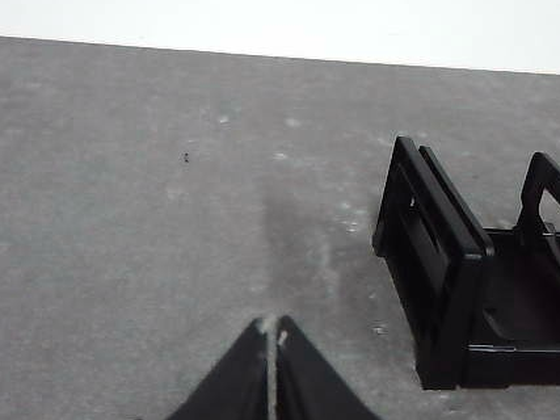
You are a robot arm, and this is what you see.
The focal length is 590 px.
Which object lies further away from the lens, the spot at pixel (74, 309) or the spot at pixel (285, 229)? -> spot at pixel (285, 229)
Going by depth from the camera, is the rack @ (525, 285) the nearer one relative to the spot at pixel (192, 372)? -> no
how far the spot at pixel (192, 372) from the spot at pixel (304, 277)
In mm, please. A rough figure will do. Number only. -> 95
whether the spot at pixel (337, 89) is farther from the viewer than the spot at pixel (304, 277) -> yes
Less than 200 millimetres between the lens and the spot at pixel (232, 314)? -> no
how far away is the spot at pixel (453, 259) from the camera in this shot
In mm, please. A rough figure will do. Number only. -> 259
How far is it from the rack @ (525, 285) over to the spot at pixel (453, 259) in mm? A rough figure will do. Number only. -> 121
